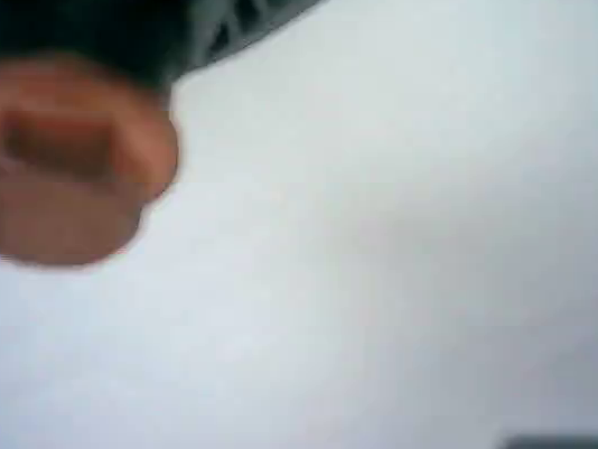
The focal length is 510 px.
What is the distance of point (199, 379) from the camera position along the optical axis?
228 millimetres

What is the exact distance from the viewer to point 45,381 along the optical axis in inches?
9.25

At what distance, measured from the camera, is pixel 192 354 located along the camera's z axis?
23.5cm

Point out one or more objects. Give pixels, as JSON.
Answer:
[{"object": "dark sleeve", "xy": [72, 0]}]

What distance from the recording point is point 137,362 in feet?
0.772
